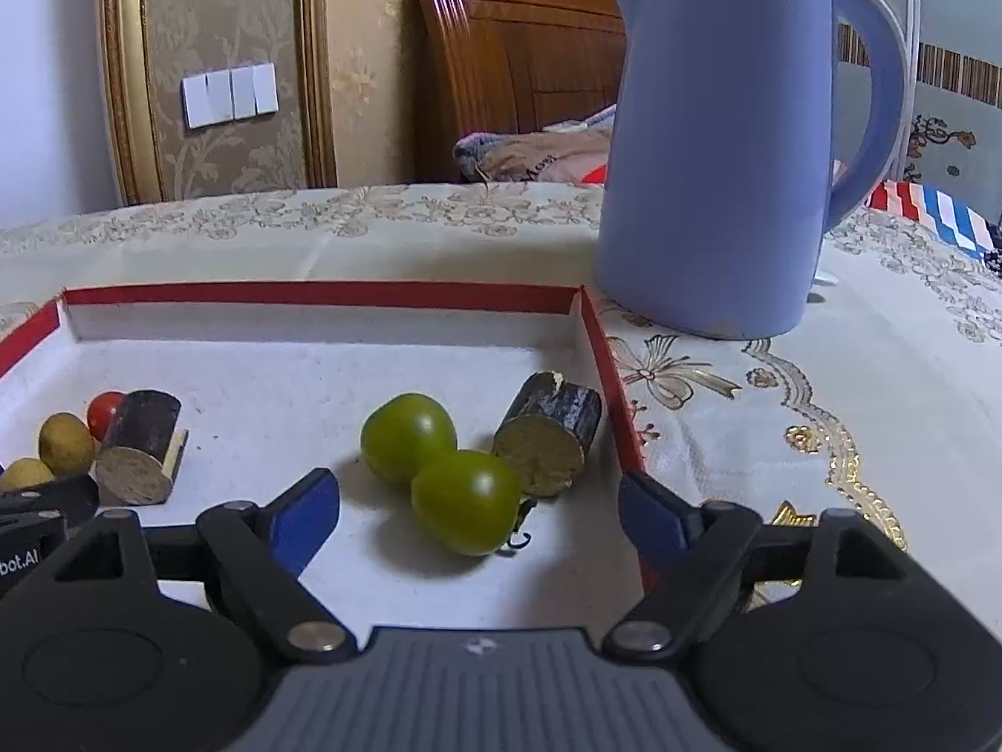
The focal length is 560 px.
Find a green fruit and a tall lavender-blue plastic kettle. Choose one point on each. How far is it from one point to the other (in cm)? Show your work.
Green fruit: pixel (410, 429), depth ~ 18.9 cm
Tall lavender-blue plastic kettle: pixel (723, 198), depth ~ 27.5 cm
Offset in the image plane ~ 19.1 cm
Depth offset = 27.5 - 18.9 = 8.6 cm
Distance = sqrt(offset in the image plane**2 + depth offset**2) = sqrt(19.1**2 + 8.6**2) = 20.9 cm
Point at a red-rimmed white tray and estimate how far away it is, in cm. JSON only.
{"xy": [278, 372], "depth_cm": 26.5}
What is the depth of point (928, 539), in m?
0.162
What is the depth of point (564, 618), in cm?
15.4
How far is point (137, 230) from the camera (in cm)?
48.8
